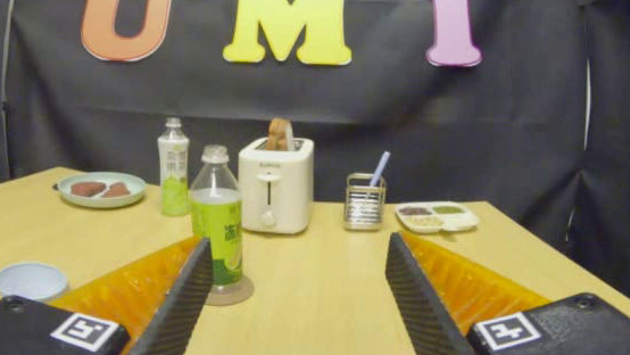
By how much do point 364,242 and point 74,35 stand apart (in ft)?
3.28

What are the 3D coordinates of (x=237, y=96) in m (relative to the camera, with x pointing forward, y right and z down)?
(0.896, -0.199, -0.232)

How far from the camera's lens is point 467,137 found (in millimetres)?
889

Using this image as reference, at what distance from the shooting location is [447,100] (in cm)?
87.5

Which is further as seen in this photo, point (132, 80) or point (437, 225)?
point (132, 80)

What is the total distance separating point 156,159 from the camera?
922mm

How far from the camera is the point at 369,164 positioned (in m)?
0.94

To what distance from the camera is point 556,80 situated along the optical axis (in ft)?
2.62

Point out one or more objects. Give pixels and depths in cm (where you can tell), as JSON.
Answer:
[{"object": "clear bottle", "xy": [217, 213]}, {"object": "small wire holder", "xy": [365, 203]}, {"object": "small pale cup", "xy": [31, 279]}, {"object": "divided dish", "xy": [436, 215], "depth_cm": 68.9}, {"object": "round coaster", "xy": [233, 295], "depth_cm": 43.4}, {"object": "white toaster", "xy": [275, 182], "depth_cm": 62.6}]

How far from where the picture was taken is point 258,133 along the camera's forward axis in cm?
91.4

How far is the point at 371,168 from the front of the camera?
93.8 cm

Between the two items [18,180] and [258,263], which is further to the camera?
[18,180]

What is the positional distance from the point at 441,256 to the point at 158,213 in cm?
67.3

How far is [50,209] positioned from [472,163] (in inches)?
39.39

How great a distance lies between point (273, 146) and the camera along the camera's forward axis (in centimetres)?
69.1

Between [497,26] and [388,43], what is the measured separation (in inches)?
12.41

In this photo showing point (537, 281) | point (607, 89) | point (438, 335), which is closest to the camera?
point (438, 335)

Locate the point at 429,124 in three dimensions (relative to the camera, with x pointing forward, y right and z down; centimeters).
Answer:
(89.7, 29.2, -14.5)
